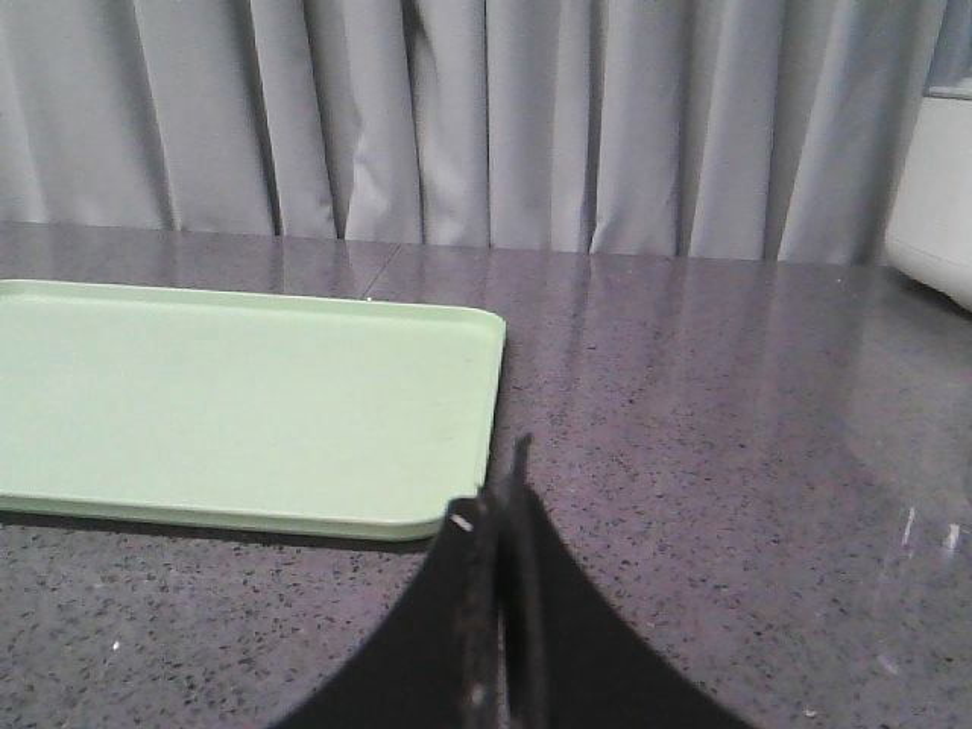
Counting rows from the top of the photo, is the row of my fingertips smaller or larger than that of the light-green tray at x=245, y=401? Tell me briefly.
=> The row number is larger for the fingertips.
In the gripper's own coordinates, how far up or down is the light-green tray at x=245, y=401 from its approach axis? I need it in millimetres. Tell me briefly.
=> It's 93 millimetres down in the gripper's frame.
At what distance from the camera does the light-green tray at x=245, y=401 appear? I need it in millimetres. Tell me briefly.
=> It's 392 millimetres away.
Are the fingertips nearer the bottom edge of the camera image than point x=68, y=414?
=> Yes.
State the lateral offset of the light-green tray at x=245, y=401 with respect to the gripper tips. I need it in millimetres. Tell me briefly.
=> Just about 128 millimetres to the left.
